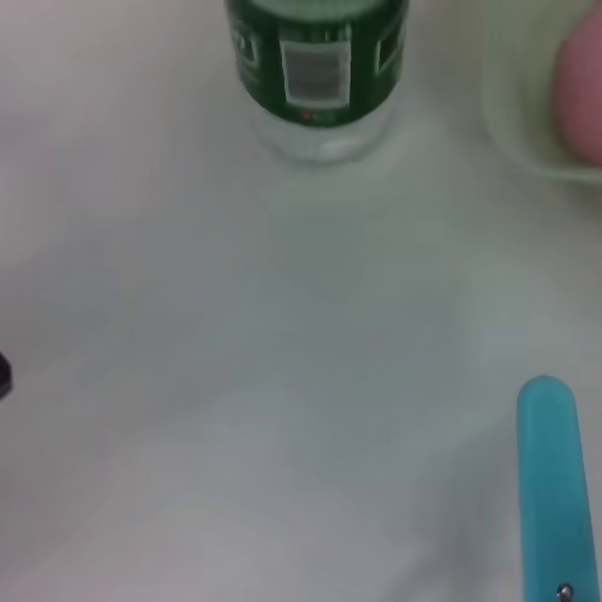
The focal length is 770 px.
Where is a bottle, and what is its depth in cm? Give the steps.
Location: (319, 62)
Edges: (241, 81), (398, 81)
Span in pixels = 398 - 241 = 157 px
True span: about 5.2 cm
Distance = focal length * true span / span in pixels = 770 * 5.2 / 157 = 25.5 cm
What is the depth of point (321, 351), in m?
0.271
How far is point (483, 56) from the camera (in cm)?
31.2
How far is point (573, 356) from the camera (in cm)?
27.5
